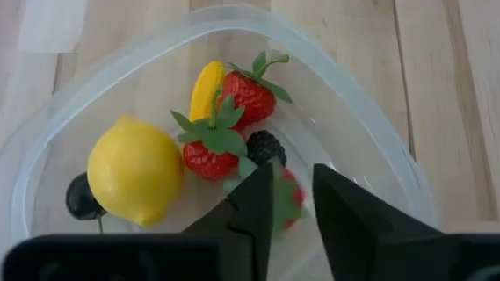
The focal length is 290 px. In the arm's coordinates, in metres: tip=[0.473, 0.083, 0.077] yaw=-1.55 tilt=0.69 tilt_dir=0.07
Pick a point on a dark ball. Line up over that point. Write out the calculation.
Dark ball: at (83, 197)
Spot straight below the gripper: (290, 192)
Error right in the image ≈ -0.107 m
Error up in the image ≈ -0.005 m
Image right, in the arm's axes = (cos(yaw), sin(yaw)) = (cos(-1.55), sin(-1.55)) = (0.021, -1.000)
Image up, in the arm's axes = (-sin(yaw), cos(yaw)) = (1.000, 0.021)
Move = error right × image right + error up × image up = -0.107 × (0.021, -1.000) + (-0.005) × (1.000, 0.021) = (-0.007, 0.107) m
Goal = tip + move = (0.473, 0.083) + (-0.007, 0.107) = (0.466, 0.190) m
Length of the move = √((-0.007)² + 0.107²) = 0.107 m
Lined up before the move (within 0.02 m)? 0.107 ≥ 0.02, so no
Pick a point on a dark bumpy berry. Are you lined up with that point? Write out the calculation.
Dark bumpy berry: at (265, 147)
Spot straight below the gripper: (290, 192)
Error right in the image ≈ -0.014 m
Error up in the image ≈ 0.020 m
Image right, in the arm's axes = (cos(yaw), sin(yaw)) = (cos(-1.55), sin(-1.55)) = (0.021, -1.000)
Image up, in the arm's axes = (-sin(yaw), cos(yaw)) = (1.000, 0.021)
Move = error right × image right + error up × image up = -0.014 × (0.021, -1.000) + 0.020 × (1.000, 0.021) = (0.020, 0.014) m
Goal = tip + move = (0.473, 0.083) + (0.020, 0.014) = (0.493, 0.097) m
Length of the move = √(0.020² + 0.014²) = 0.024 m
Lined up (within 0.02 m)? 0.024 ≥ 0.02, so no
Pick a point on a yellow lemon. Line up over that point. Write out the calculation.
Yellow lemon: at (135, 169)
Spot straight below the gripper: (290, 192)
Error right in the image ≈ -0.070 m
Error up in the image ≈ 0.005 m
Image right, in the arm's axes = (cos(yaw), sin(yaw)) = (cos(-1.55), sin(-1.55)) = (0.021, -1.000)
Image up, in the arm's axes = (-sin(yaw), cos(yaw)) = (1.000, 0.021)
Move = error right × image right + error up × image up = -0.070 × (0.021, -1.000) + 0.005 × (1.000, 0.021) = (0.004, 0.070) m
Goal = tip + move = (0.473, 0.083) + (0.004, 0.070) = (0.477, 0.153) m
Length of the move = √(0.004² + 0.070²) = 0.070 m
Lined up before the move (within 0.02 m)? 0.070 ≥ 0.02, so no
